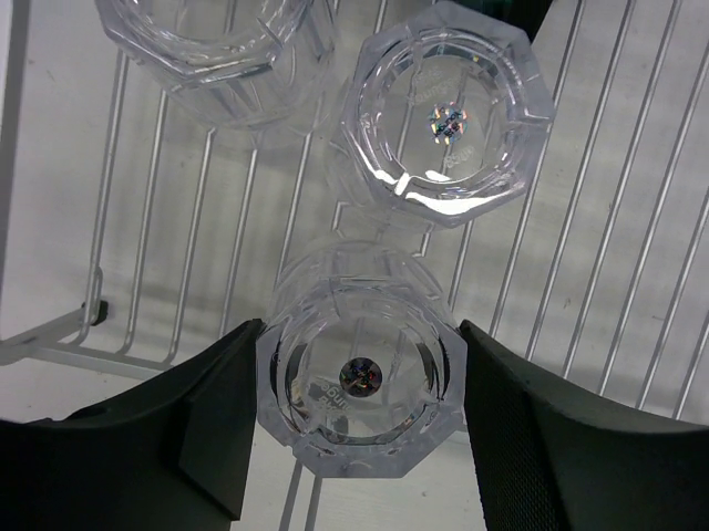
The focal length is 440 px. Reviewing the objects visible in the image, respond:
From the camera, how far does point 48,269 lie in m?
0.26

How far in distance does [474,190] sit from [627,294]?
0.20 metres

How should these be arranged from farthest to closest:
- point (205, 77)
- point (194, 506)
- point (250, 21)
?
point (250, 21), point (205, 77), point (194, 506)

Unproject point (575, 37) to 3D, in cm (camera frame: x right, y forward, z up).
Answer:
(12.1, 24.6, 13.5)

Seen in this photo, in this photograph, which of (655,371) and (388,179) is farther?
(655,371)

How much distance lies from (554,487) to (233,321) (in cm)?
22.7

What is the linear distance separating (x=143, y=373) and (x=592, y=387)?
0.946 ft

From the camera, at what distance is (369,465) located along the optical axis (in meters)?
0.13

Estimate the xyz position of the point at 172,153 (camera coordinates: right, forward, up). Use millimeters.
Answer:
(-111, 252, 69)

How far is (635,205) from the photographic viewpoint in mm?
264

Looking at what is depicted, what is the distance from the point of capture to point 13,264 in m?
0.26

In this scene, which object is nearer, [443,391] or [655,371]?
[443,391]

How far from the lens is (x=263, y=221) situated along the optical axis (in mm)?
259

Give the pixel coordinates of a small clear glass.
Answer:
(357, 382)

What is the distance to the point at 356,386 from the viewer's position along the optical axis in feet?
0.42

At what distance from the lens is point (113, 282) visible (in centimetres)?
26.3

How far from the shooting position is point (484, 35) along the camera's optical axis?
12.0cm

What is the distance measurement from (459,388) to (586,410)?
5.5 cm
